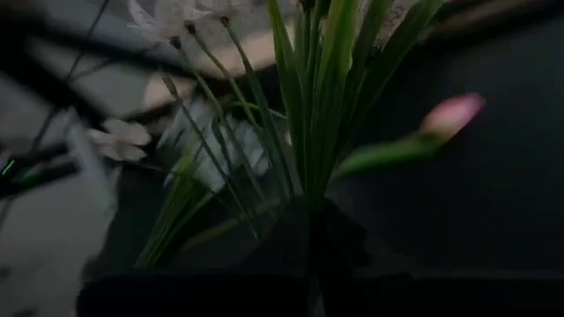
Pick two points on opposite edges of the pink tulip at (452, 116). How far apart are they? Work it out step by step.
Actual size: about 3.2 cm
Edge pixels: (439, 103), (463, 126)
Size in pixels = sqrt((463 - 439)^2 + (126 - 103)^2) = 33 px
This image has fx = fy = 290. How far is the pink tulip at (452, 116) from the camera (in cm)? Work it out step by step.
Depth = focal length * actual size / size in pixels = 290 * 3.2 / 33 = 28.1 cm
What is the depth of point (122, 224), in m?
0.353
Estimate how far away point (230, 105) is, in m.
0.367
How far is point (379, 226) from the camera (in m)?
0.262
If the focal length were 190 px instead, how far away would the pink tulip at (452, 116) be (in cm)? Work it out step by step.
Depth = focal length * actual size / size in pixels = 190 * 3.2 / 33 = 18.4 cm
